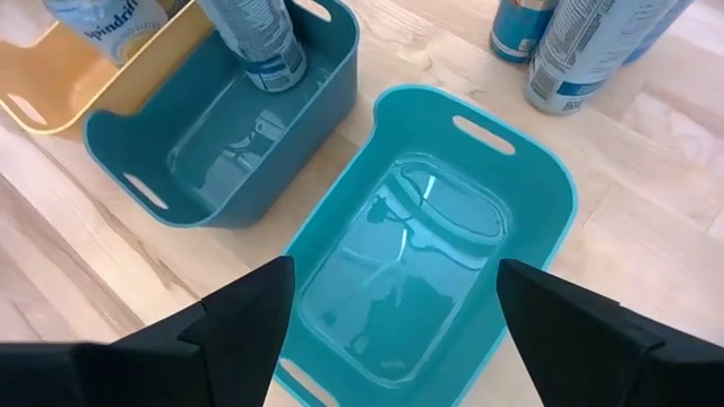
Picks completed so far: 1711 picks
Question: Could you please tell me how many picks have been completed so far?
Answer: So far, 1711 picks have been completed.

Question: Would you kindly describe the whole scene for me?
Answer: Three plastic bins, one yellow-orange, one dark teal and one turquoise, sit on a light wood-patterned surface. Drink cans stand in two of the bins and in a group at the upper right, while the turquoise bin is empty. Two black gripper fingers reach in from the bottom of the view.

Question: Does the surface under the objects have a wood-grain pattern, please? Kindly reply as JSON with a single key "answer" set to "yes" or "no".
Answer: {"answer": "yes"}

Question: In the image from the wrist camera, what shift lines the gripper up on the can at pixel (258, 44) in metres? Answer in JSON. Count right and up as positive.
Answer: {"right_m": -0.090, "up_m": 0.073}

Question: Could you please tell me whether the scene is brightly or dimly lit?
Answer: The scene is brightly lit.

